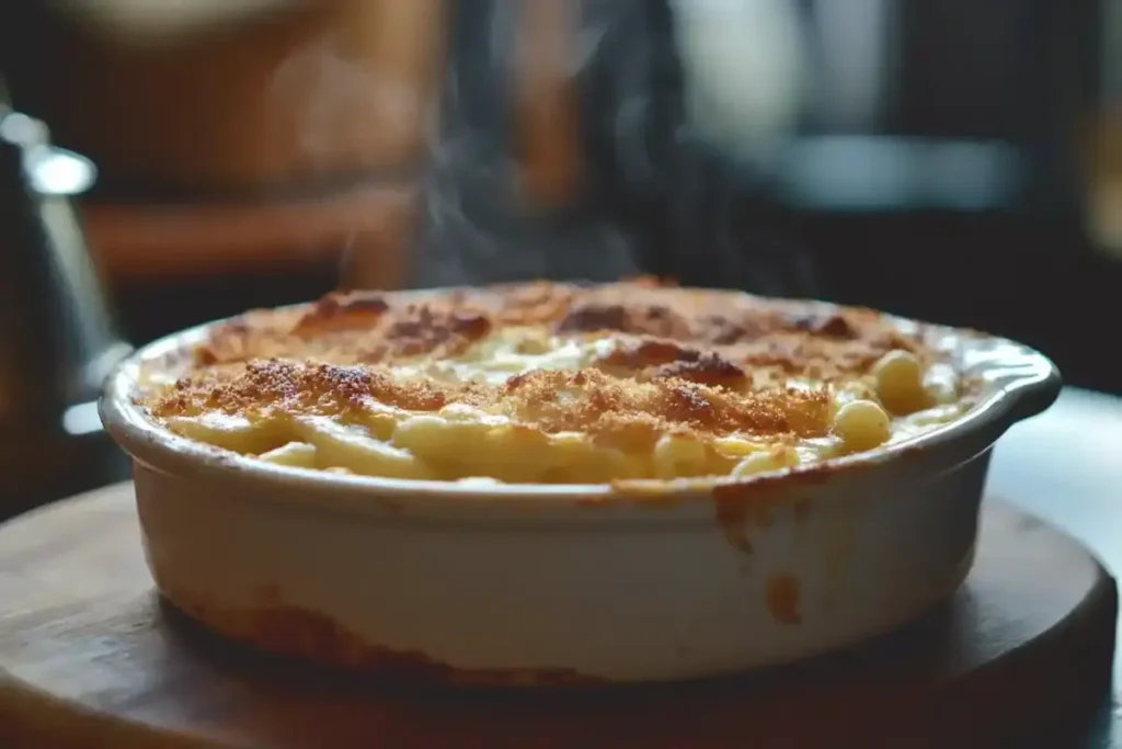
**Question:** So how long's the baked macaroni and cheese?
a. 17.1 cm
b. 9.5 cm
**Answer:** a.

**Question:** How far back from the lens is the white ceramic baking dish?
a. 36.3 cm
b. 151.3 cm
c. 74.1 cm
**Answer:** a.

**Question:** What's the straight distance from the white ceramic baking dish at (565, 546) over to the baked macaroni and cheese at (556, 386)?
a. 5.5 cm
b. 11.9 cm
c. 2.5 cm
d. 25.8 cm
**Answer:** a.

